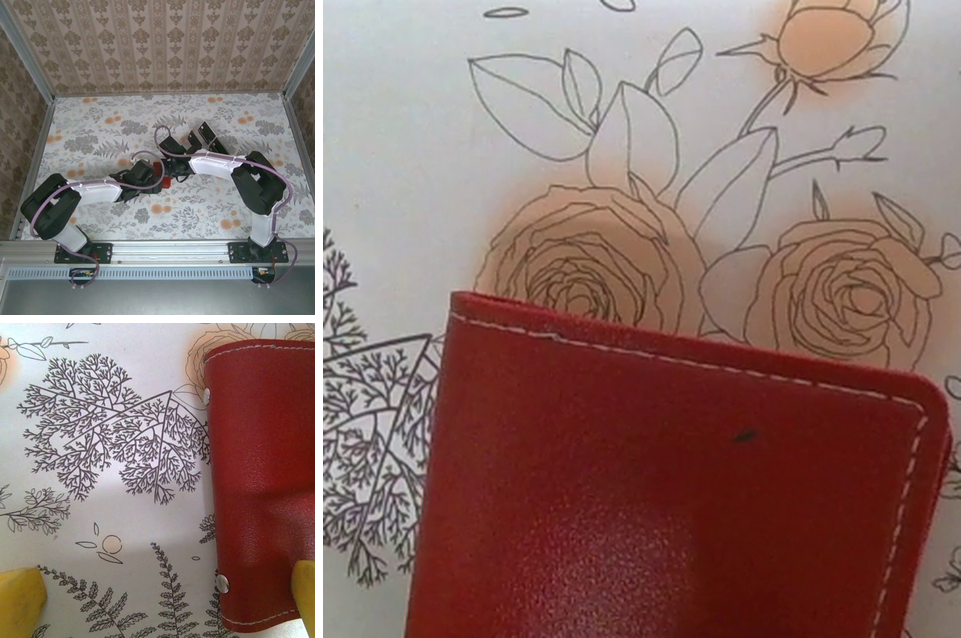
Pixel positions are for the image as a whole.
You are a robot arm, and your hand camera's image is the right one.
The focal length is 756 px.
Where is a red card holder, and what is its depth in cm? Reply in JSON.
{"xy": [680, 494], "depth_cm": 9.9}
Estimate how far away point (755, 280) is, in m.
0.113
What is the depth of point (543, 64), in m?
0.119
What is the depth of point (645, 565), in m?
0.101
